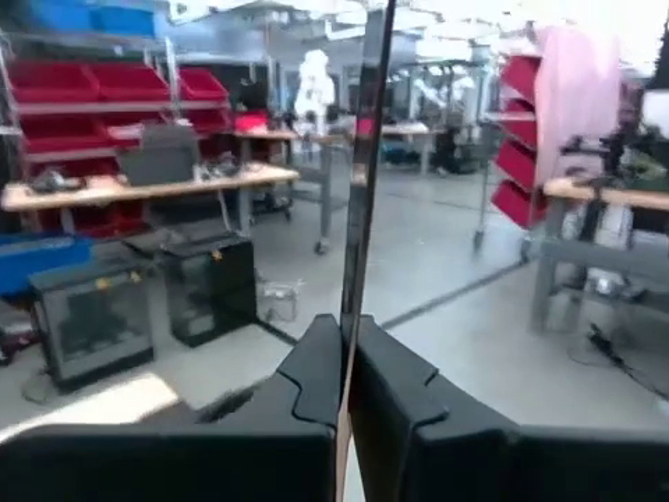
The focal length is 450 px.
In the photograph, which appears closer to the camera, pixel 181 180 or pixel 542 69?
pixel 181 180

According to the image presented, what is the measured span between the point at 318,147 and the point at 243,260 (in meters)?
1.475

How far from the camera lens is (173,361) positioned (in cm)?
218.3

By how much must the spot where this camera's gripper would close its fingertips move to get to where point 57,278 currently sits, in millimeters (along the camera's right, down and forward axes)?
(-1224, 101, 1767)

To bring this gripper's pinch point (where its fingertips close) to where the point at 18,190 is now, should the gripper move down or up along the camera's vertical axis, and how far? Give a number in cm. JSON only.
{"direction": "up", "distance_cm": 37.8}

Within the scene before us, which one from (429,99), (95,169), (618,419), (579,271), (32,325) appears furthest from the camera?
(429,99)

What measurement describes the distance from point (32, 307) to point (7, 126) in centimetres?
176.0

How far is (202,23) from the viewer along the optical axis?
455.0 cm

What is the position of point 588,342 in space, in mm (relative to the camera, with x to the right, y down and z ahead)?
(1300, 469, 2391)

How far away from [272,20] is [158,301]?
3659 mm

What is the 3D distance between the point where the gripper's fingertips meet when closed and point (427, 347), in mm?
2318

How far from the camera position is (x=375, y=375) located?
0.075 metres

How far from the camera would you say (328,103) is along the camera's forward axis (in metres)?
3.428

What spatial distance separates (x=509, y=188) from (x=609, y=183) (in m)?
1.550

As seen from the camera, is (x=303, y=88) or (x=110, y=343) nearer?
(x=110, y=343)

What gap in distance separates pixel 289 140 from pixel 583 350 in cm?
265.2

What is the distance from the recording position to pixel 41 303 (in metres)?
1.800

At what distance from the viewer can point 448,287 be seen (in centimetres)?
305.9

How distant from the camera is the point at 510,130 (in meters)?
3.622

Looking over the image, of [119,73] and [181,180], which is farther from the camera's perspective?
[119,73]

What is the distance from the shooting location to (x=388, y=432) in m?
0.070

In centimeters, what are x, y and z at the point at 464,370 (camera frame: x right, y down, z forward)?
(60.4, 55.9, 214.6)

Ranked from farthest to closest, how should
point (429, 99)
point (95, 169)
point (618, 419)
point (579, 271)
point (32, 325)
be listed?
1. point (429, 99)
2. point (95, 169)
3. point (579, 271)
4. point (32, 325)
5. point (618, 419)

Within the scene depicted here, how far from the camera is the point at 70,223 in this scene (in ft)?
8.705

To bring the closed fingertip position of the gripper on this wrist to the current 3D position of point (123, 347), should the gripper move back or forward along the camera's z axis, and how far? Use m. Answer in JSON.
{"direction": "forward", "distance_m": 1.963}

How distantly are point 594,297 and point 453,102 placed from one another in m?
4.116

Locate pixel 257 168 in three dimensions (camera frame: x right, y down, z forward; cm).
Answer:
(-57.5, -60.9, 325.9)
